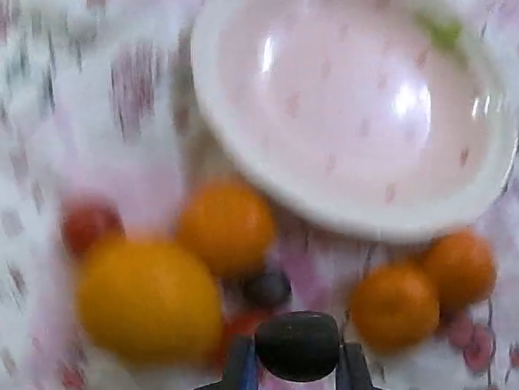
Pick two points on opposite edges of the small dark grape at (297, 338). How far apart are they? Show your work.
True size ≈ 1.9 cm
Opposite edges: (297, 312), (297, 382)
Apparent size = 382 − 312 = 70 px
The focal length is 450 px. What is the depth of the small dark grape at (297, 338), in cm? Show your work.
Distance from the camera = focal length × true size / apparent size = 450 × 1.9 / 70 = 12.2 cm
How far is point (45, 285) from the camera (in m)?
0.191
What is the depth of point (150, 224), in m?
0.215
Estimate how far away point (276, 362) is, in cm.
11.6
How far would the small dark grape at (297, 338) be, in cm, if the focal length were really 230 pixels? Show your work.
Distance from the camera = focal length × true size / apparent size = 230 × 1.9 / 70 = 6.2 cm
